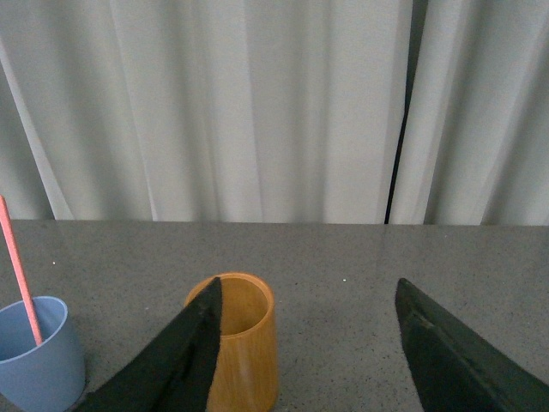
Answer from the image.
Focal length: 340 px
fingertip line-up move for the blue cup: left: 21.7 centimeters / down: 21.4 centimeters
